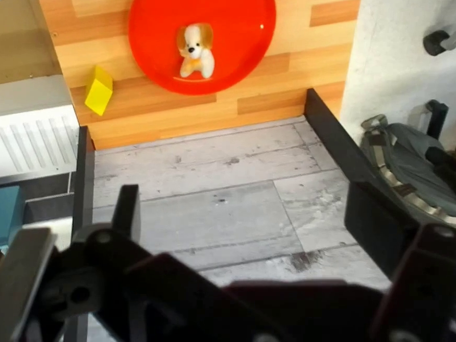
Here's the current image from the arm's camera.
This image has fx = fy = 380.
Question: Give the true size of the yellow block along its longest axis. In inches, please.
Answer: About 2.2 in

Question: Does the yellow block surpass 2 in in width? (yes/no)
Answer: No

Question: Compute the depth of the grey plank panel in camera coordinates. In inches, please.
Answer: About 18.2 in

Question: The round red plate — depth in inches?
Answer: About 18.8 in

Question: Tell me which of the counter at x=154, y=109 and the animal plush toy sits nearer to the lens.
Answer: The animal plush toy

